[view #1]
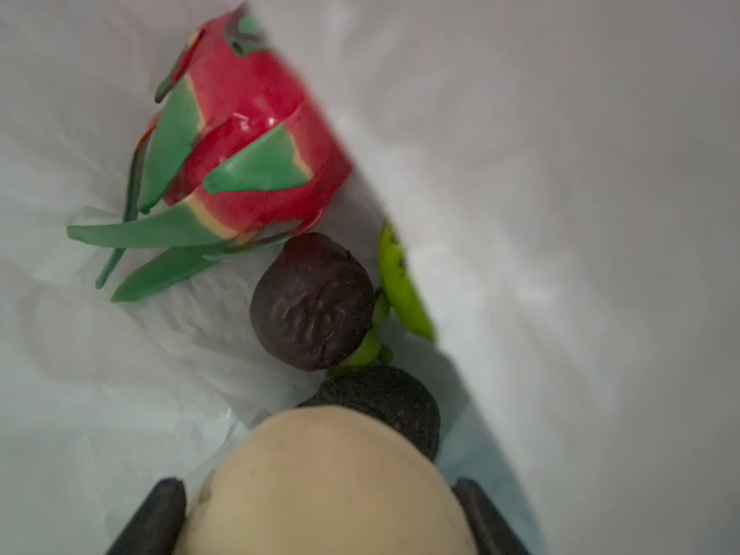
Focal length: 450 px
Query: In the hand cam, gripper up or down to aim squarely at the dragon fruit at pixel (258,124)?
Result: Move the hand up.
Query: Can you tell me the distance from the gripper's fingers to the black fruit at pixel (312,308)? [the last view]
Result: I estimate 103mm.
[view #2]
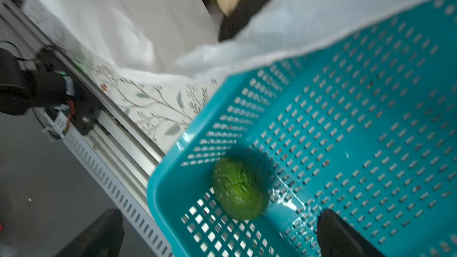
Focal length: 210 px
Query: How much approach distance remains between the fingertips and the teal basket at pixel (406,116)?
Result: Looks like 122mm.
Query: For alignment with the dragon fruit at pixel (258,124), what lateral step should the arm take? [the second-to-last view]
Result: About 20mm left, I think.
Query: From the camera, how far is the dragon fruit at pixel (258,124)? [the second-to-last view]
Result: I'd say 169mm.
